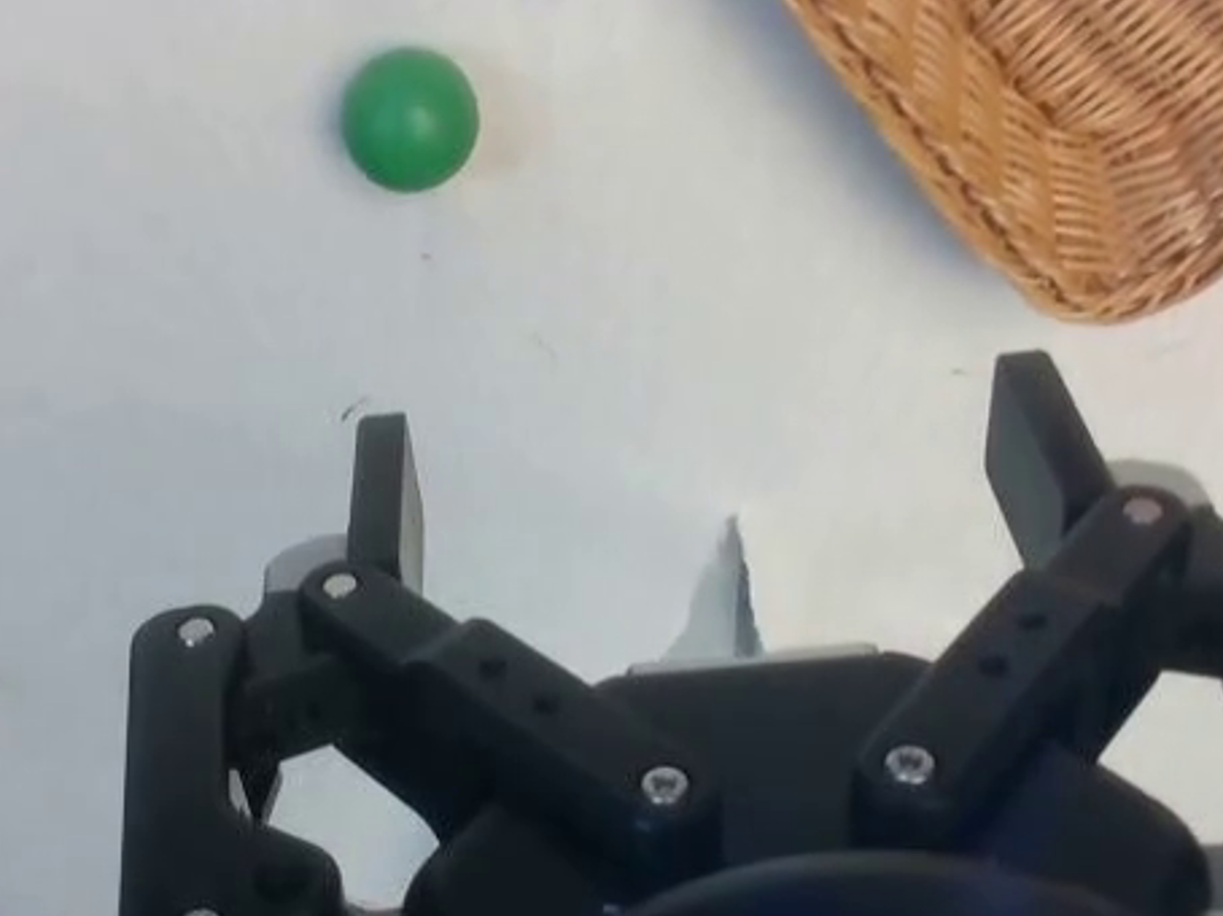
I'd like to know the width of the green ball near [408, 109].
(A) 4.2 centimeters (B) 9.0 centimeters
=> (A)
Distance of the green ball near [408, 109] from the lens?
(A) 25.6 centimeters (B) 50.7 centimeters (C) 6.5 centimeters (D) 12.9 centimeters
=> (B)
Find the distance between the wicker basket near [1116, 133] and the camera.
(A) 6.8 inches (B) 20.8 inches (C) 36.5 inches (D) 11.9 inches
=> (B)
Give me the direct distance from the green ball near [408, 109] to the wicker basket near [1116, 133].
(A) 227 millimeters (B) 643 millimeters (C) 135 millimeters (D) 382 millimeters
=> (A)
